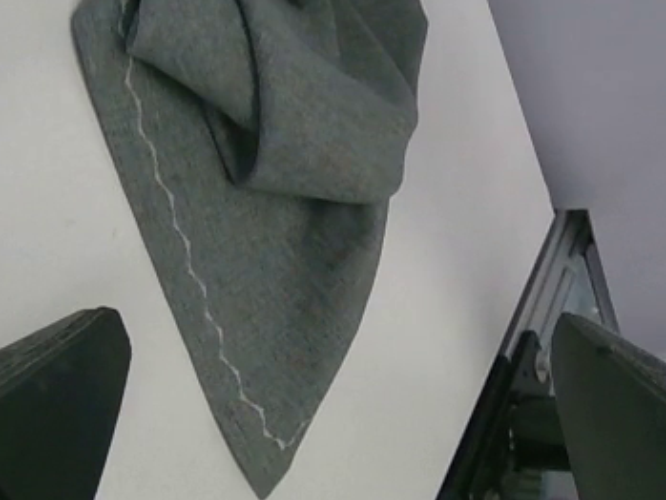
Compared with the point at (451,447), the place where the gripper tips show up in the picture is higher.
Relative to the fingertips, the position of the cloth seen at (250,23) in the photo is higher.
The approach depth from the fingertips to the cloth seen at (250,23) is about 21.3 centimeters.
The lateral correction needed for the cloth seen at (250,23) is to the left.
